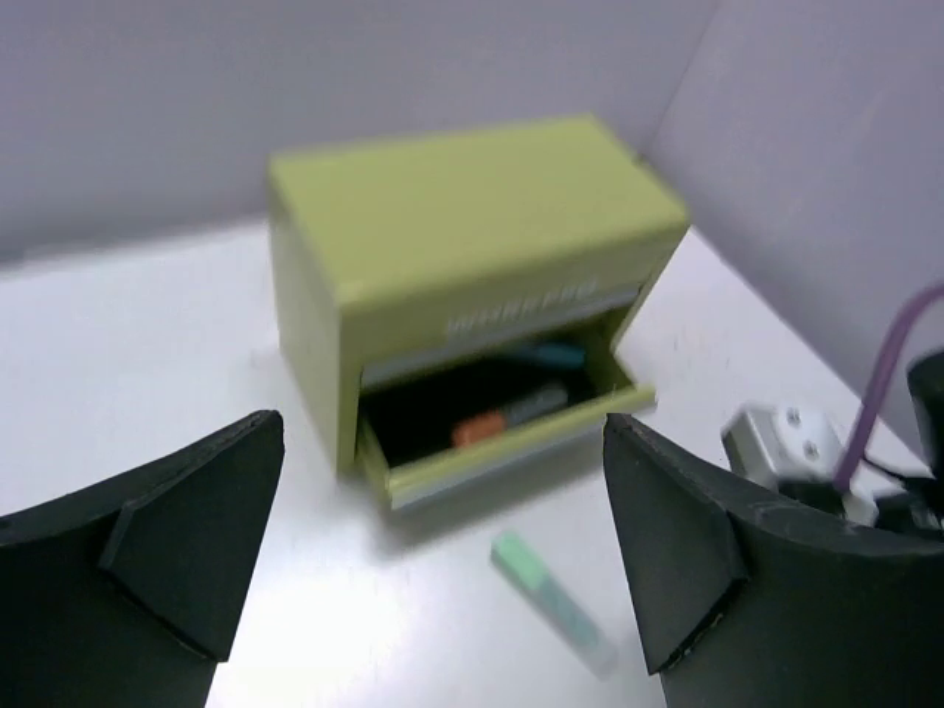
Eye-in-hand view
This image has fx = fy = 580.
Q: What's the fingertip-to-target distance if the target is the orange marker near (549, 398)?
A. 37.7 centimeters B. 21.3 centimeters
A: A. 37.7 centimeters
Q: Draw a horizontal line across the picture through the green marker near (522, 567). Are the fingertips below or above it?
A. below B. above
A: B. above
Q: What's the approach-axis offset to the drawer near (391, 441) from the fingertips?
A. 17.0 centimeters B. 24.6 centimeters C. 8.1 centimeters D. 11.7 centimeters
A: A. 17.0 centimeters
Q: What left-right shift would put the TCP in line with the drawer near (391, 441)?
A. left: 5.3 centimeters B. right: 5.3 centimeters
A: A. left: 5.3 centimeters
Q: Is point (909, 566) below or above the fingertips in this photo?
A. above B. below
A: B. below
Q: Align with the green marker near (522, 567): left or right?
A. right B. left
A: A. right
